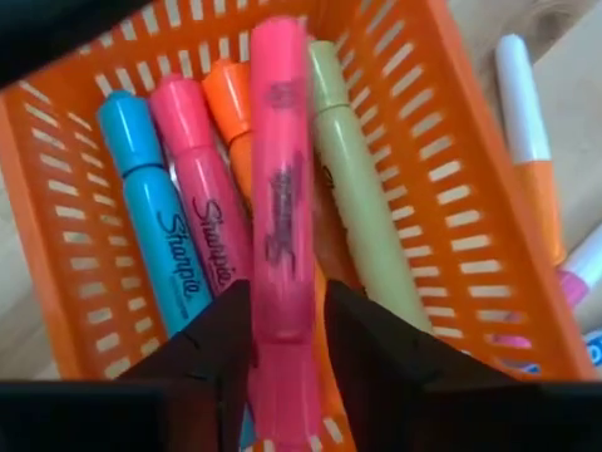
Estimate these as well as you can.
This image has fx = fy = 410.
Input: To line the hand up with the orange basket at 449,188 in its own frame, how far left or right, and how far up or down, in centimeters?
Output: right: 4.8; up: 2.6
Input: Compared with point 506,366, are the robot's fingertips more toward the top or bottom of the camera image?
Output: top
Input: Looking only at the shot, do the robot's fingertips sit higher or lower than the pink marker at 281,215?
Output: lower
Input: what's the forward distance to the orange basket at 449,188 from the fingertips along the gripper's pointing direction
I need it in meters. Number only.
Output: 0.020
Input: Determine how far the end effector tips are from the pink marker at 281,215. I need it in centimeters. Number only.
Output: 2.5
